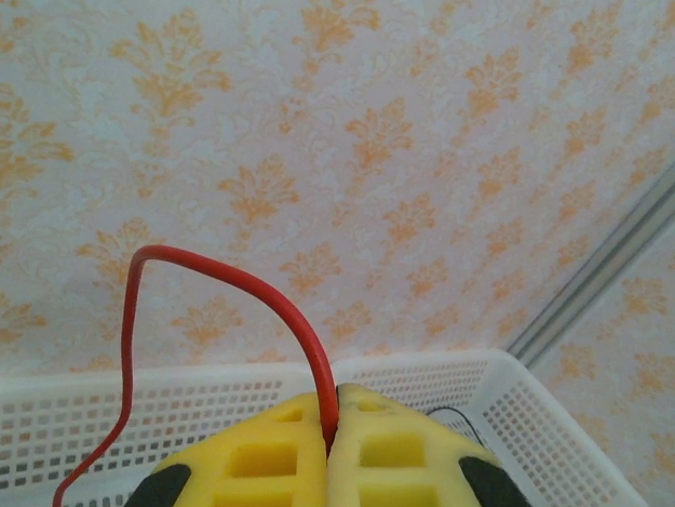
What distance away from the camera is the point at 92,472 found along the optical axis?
1.133ft

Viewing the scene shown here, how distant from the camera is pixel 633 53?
35.8 cm

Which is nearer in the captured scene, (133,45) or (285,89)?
(133,45)

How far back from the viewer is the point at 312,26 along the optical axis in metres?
0.235

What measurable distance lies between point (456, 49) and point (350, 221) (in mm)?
143

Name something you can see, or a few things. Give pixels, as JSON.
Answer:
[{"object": "red cable", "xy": [325, 385]}]

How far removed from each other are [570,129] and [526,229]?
0.116 m

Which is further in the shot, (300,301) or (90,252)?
(300,301)

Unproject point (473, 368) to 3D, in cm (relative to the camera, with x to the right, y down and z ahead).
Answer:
(19.1, 16.0, 59.6)

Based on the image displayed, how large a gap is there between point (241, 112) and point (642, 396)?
0.583 m

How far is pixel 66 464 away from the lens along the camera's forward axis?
33.2 cm

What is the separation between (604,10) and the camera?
0.316 meters

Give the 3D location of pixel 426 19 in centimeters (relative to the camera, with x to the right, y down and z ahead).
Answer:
(5.5, -14.4, 26.1)

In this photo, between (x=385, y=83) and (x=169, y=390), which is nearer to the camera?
(x=385, y=83)

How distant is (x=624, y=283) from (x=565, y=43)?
37.0 centimetres

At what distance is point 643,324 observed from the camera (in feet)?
1.764

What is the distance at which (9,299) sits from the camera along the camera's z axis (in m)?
0.257

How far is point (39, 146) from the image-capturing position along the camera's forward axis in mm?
213
